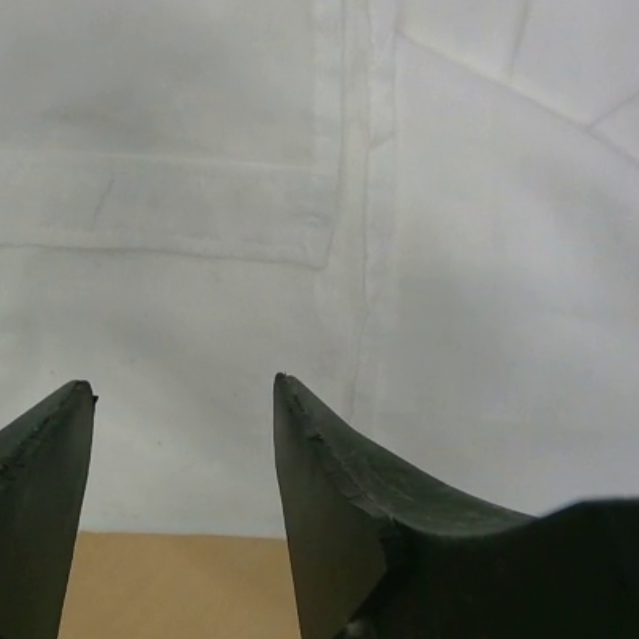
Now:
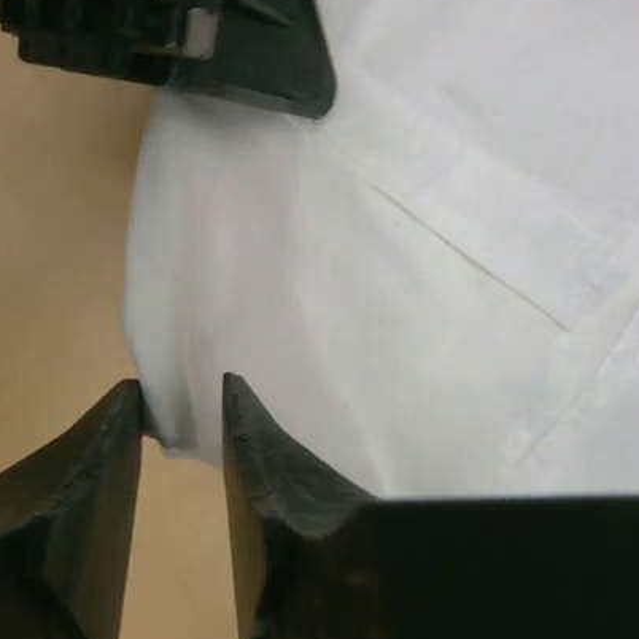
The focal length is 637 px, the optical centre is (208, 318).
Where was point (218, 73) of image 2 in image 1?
moved
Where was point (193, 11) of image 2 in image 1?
out of view
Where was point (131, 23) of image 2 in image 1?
moved
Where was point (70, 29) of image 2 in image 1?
out of view
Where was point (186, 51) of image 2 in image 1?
out of view
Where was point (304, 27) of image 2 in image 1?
moved
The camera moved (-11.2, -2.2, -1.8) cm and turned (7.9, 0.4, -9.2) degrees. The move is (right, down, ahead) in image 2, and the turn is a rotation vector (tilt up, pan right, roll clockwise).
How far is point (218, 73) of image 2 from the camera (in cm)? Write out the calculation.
Same point in image 1: it moved, so can't triangulate
Depth ≈ 14.5 cm
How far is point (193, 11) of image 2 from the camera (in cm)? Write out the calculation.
Same point in image 1: out of view, so can't triangulate
Depth ≈ 12.3 cm
